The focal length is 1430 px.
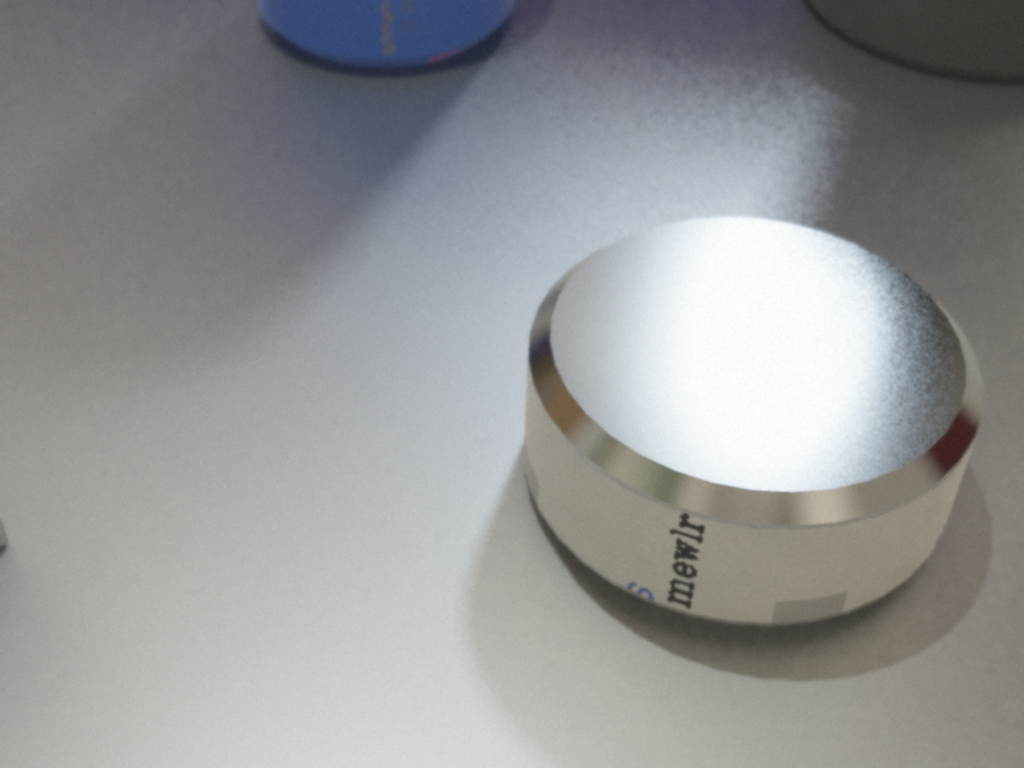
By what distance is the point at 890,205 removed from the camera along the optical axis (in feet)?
1.181

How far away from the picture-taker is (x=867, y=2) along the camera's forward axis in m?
0.406

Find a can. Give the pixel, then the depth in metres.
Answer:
(747, 419), 0.251 metres

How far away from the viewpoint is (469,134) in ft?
1.244

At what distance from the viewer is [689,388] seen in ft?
0.841

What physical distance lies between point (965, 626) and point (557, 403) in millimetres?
86

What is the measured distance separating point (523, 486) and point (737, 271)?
60mm

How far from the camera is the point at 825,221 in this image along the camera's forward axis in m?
0.354

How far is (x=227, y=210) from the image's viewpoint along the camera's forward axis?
351 mm

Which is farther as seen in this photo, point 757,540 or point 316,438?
point 316,438

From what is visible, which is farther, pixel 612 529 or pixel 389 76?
pixel 389 76

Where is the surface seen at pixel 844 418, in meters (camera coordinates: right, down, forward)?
(0.059, 0.006, 0.252)

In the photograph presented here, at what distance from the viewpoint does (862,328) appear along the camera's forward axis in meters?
0.270

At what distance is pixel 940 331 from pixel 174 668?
0.154m

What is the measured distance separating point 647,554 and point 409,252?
11.9 cm

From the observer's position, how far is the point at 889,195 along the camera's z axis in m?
0.363

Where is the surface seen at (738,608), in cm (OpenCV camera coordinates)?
(4.0, 4.0, 25.3)

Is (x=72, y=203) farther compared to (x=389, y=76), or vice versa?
(x=389, y=76)
